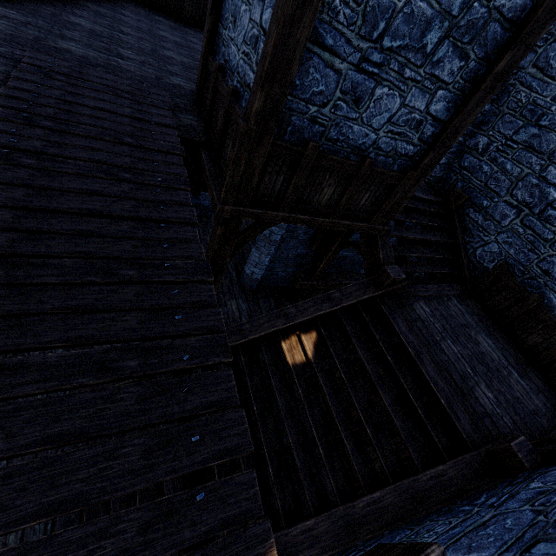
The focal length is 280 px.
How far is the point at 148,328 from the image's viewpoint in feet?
6.77

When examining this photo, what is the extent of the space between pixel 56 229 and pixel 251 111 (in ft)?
7.41

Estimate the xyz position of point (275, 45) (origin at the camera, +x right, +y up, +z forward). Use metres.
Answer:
(-0.02, 2.22, 2.66)

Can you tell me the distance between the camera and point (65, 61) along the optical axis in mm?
4863

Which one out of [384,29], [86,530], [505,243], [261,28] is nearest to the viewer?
[86,530]

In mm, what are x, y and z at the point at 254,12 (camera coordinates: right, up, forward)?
(-299, 3323, 3480)

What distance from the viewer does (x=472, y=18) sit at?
3145 millimetres

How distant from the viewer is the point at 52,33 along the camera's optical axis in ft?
17.8

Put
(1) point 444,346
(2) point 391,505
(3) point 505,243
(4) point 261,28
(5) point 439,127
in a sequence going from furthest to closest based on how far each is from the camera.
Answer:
(3) point 505,243 > (1) point 444,346 > (5) point 439,127 > (2) point 391,505 > (4) point 261,28

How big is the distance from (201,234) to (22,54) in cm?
541

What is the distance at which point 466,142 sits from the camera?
23.9ft

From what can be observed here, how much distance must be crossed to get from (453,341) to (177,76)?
8417 mm

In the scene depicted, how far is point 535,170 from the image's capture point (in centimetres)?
605

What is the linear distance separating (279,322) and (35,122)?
4.27m

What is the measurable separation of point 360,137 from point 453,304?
4.62 metres

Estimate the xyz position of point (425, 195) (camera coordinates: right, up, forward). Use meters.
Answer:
(3.80, 2.12, 7.18)

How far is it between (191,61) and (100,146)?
6.29 meters

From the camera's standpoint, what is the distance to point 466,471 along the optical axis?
11.8 ft

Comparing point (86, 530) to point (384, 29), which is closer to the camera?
point (86, 530)

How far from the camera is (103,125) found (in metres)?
3.62

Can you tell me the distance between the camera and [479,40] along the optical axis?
132 inches

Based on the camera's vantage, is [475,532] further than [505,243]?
No
